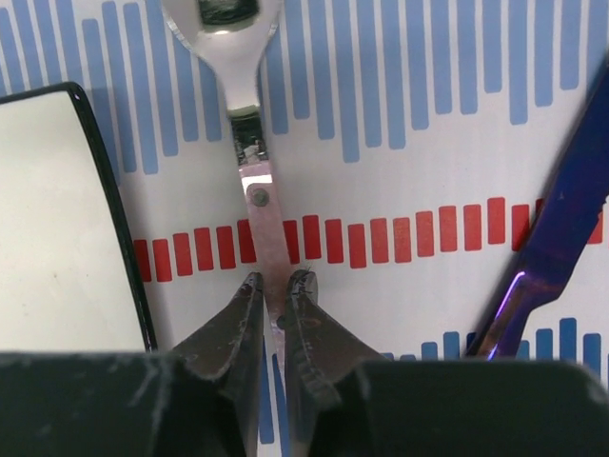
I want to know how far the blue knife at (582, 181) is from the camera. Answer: 144 millimetres
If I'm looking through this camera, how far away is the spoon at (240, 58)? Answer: 140 millimetres
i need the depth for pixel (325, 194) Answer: 151 millimetres
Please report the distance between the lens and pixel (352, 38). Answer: 143 millimetres
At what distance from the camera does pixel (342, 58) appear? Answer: 144 millimetres
